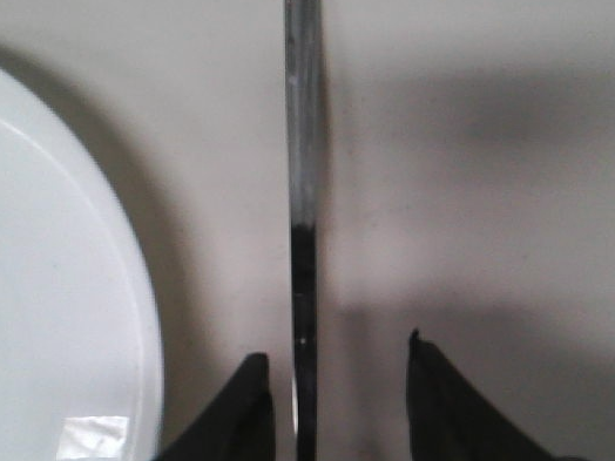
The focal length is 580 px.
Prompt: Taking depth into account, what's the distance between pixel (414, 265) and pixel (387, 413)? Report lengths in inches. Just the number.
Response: 1.5

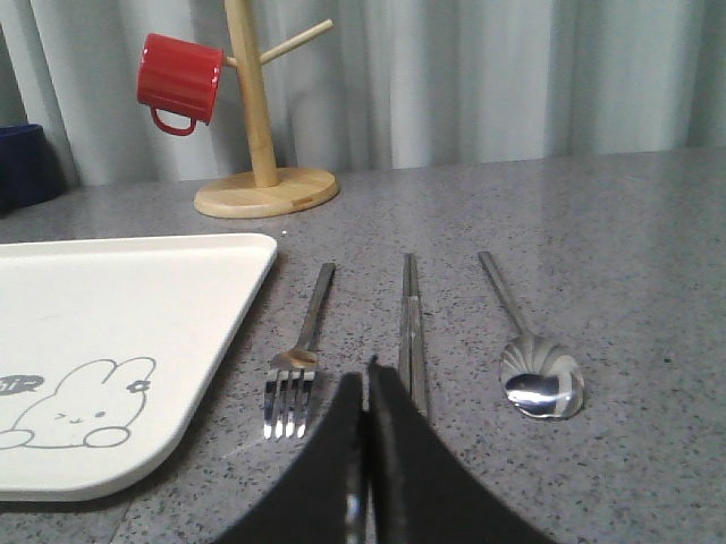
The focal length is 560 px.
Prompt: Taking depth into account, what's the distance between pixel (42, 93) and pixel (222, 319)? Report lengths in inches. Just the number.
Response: 18.8

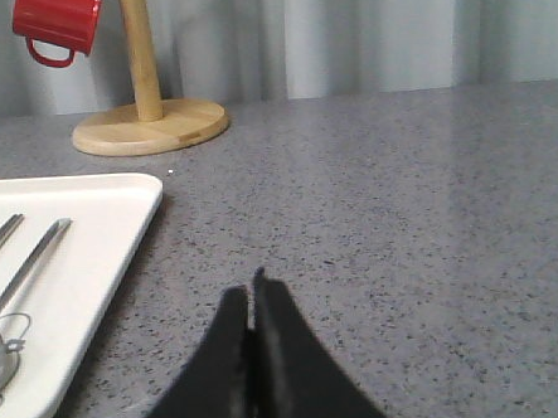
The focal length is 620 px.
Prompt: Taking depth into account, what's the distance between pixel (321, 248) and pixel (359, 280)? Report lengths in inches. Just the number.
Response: 1.6

